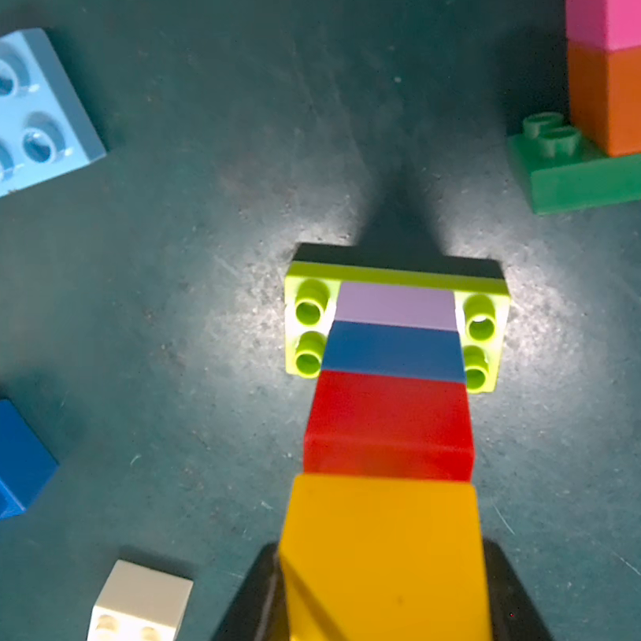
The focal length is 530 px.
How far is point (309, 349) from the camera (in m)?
0.153
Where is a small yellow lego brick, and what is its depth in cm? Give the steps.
Location: (383, 568)
Edge pixels: (289, 625), (488, 605)
Apparent span = sqrt((488 - 289)^2 + (625 - 605)^2) = 200 px
True span ≈ 3.0 cm
Depth = focal length * true span / apparent span = 530 * 3.0 / 200 = 8.0 cm
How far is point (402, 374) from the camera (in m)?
0.113
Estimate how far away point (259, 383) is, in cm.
17.7
